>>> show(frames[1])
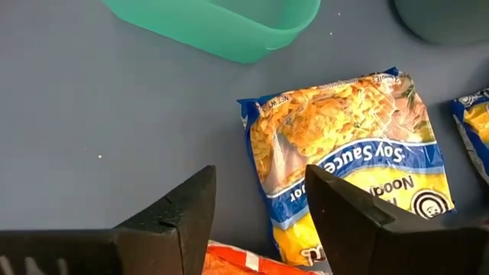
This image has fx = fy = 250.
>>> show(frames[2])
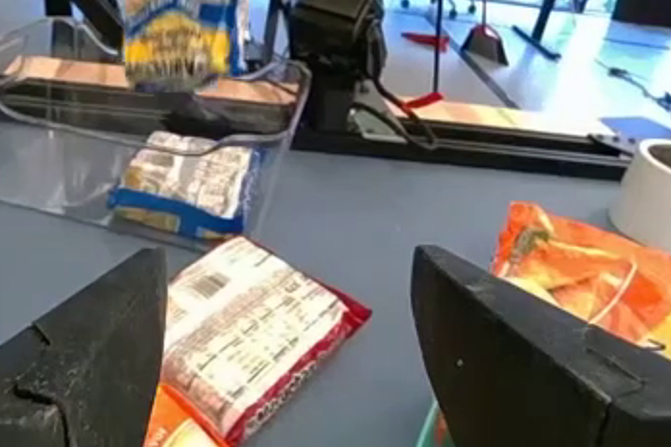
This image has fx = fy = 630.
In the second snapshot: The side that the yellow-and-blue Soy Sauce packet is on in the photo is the left.
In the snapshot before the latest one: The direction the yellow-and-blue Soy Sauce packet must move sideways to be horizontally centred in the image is left.
